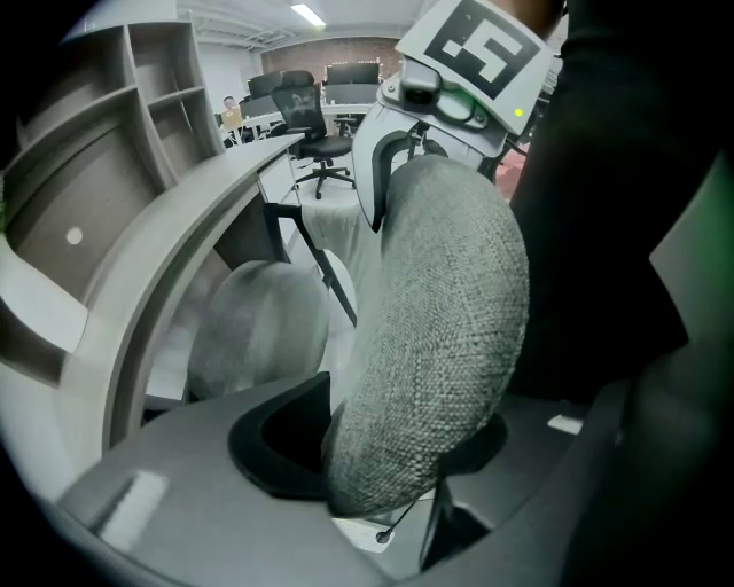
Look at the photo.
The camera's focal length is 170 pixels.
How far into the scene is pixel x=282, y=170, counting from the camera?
In this image, the depth of pixel x=282, y=170 is roughly 49.3 cm.
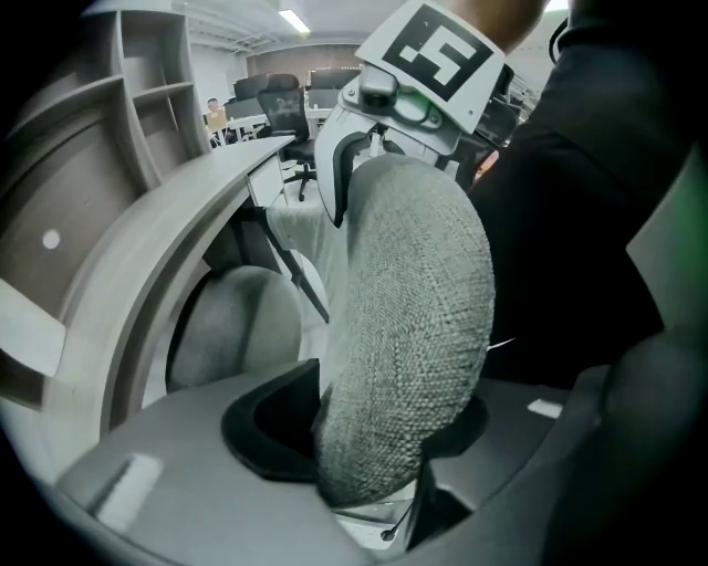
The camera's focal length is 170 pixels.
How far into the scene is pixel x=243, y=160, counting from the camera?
In this image, the depth of pixel x=243, y=160 is roughly 31.6 cm.
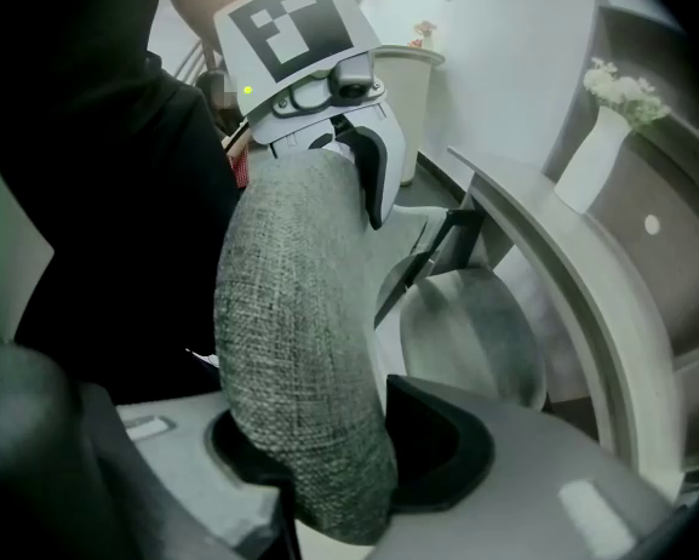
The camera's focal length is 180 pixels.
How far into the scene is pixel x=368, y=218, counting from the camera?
In this image, the depth of pixel x=368, y=218 is roughly 19.1 cm.
